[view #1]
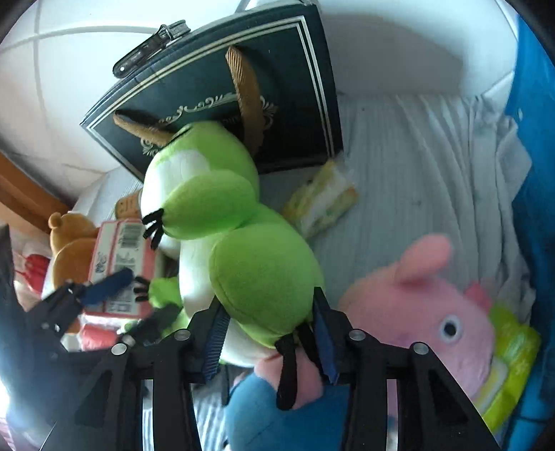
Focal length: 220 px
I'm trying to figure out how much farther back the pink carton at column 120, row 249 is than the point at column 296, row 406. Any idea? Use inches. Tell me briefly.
4.2 inches.
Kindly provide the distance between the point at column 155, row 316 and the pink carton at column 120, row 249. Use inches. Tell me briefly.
Around 4.0 inches.
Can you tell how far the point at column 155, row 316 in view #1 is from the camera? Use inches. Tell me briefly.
About 5.1 inches.
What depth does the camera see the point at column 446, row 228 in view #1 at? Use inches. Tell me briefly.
Somewhere near 6.2 inches.
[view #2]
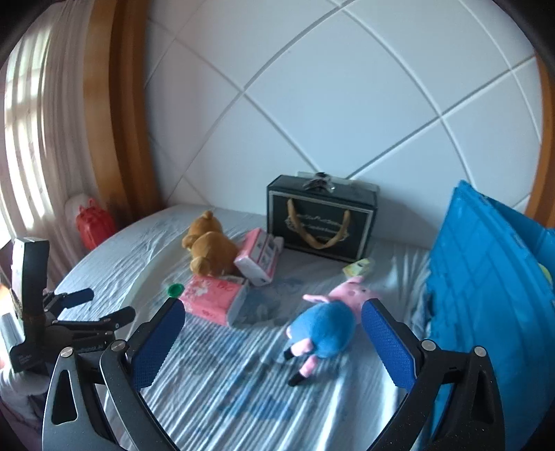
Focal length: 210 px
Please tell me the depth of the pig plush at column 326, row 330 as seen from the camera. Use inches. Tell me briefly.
Roughly 11.9 inches.
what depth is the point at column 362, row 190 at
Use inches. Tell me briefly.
The point at column 362, row 190 sits about 20.3 inches away.
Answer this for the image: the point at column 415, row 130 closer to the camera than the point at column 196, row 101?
yep
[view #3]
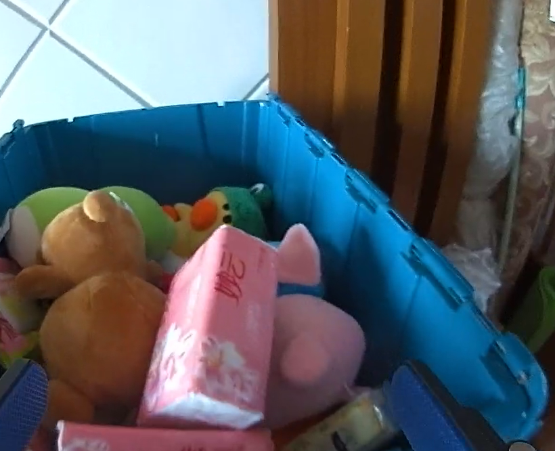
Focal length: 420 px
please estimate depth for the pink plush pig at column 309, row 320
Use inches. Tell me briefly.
The pink plush pig at column 309, row 320 sits about 10.2 inches away.
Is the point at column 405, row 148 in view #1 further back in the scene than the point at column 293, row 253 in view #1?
yep
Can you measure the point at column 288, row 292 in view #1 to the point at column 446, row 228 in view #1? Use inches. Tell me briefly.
Roughly 6.3 inches in a straight line.
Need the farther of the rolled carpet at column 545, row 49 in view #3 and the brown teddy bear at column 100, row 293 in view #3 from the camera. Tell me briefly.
The rolled carpet is further.
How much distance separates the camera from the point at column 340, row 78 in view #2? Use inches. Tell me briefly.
It's roughly 17.2 inches from the lens.
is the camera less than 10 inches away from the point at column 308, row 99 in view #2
nope
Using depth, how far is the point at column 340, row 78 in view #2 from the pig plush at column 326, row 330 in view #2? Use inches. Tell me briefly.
Estimated: 23.2 inches.
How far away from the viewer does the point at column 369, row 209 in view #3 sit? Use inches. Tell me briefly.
The point at column 369, row 209 in view #3 sits about 13.2 inches away.
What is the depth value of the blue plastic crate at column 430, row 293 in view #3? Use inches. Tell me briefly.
9.9 inches, roughly.
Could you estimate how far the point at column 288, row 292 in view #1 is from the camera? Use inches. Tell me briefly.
4.0 inches.
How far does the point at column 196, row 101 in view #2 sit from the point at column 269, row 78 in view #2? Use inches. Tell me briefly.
approx 10.7 inches
